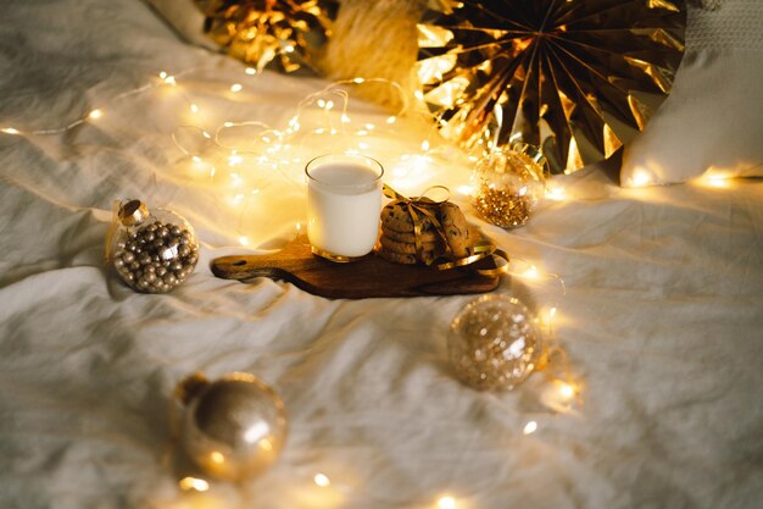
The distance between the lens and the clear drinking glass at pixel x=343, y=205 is one hundred seven centimetres.
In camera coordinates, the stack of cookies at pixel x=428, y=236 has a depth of one hundred nine centimetres.
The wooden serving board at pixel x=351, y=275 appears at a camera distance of one hundred nine centimetres.
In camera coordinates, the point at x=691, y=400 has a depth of ninety-five centimetres.
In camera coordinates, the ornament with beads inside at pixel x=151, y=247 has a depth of one hundred three centimetres.
